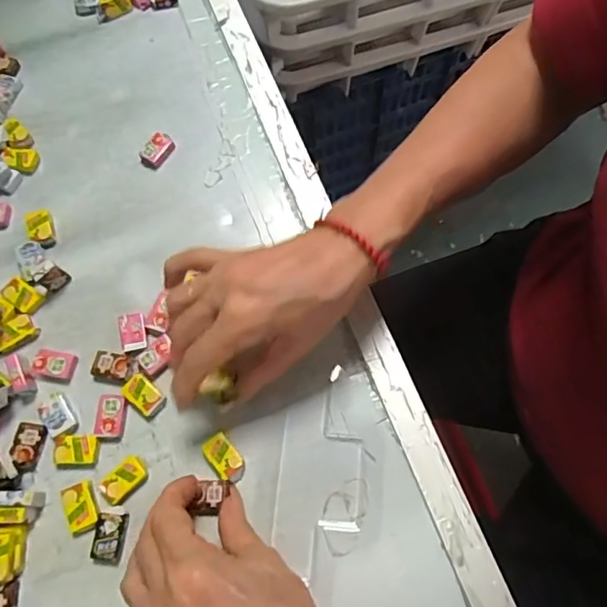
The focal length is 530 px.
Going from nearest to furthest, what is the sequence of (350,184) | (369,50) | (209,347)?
1. (209,347)
2. (369,50)
3. (350,184)

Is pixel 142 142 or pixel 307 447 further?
pixel 142 142

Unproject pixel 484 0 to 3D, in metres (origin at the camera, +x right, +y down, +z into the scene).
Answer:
(0.233, -0.390, 0.644)

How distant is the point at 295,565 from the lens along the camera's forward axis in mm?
328

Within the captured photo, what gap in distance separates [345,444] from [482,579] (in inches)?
4.31

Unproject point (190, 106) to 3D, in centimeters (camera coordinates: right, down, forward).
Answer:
(-9.6, -16.8, 44.6)

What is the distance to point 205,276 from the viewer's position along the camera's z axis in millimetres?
318

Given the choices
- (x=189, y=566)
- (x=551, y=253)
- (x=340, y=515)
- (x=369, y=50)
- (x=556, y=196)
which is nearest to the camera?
(x=189, y=566)

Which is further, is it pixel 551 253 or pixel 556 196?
pixel 556 196

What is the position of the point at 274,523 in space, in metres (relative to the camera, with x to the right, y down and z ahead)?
(-0.017, 0.132, 0.334)

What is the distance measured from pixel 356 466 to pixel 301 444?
38 mm

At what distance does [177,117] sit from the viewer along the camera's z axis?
17.35 inches

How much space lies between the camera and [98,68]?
18.12 inches

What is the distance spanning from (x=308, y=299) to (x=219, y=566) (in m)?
0.14

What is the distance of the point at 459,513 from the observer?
0.33 metres

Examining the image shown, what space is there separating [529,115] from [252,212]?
205 millimetres

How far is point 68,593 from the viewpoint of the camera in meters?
0.33

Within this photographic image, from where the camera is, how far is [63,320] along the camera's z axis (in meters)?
0.38

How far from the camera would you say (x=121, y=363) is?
0.36m

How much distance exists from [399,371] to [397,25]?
0.48m

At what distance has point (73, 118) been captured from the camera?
0.44 meters

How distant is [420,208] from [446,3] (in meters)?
0.47

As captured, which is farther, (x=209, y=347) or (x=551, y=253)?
(x=551, y=253)
